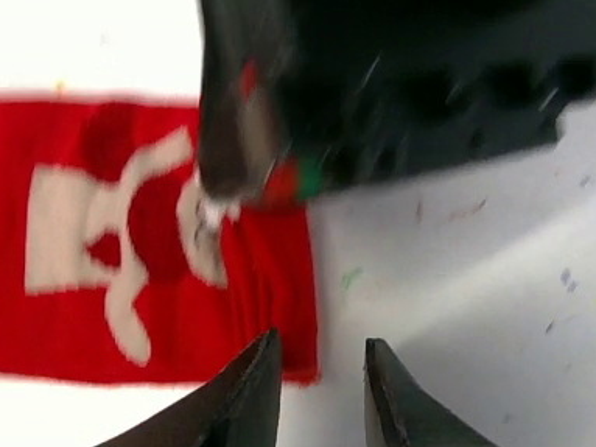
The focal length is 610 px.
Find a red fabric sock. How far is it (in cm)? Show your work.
Location: (17, 243)
Endpoints: (84, 103), (84, 380)
Apparent span = 380 - 103 = 277 px
Real span ≈ 8.3 cm
Distance = focal length · real span / apparent span = 610 · 8.3 / 277 = 18.3 cm
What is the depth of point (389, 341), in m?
0.185
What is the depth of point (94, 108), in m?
0.185
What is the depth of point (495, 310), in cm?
18.8
